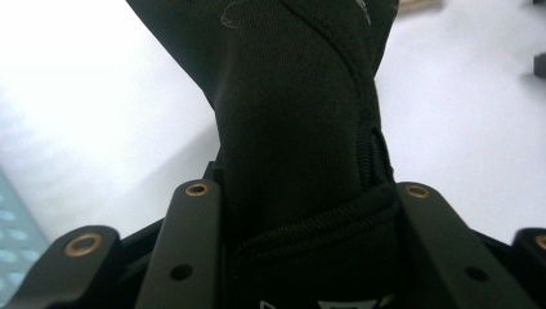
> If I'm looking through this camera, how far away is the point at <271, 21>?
7.4 centimetres
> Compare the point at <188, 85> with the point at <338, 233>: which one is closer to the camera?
the point at <338, 233>
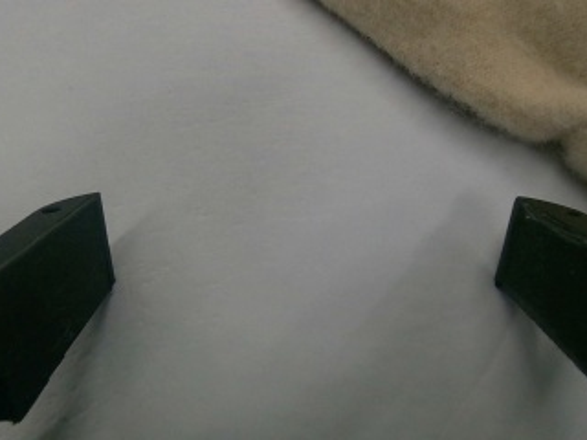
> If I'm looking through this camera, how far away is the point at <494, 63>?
11.7 centimetres
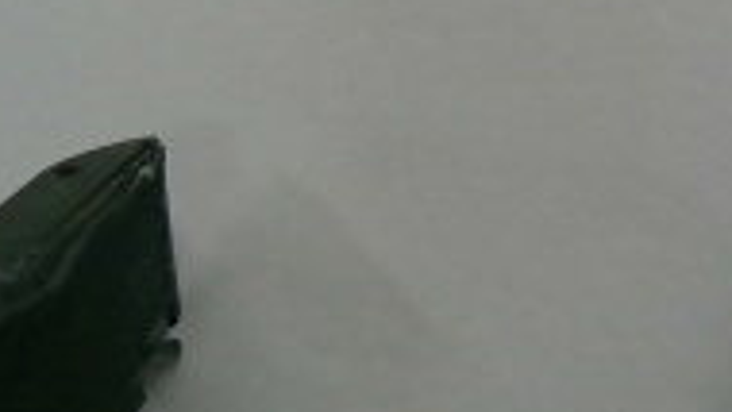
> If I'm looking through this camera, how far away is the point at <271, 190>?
11.1 centimetres
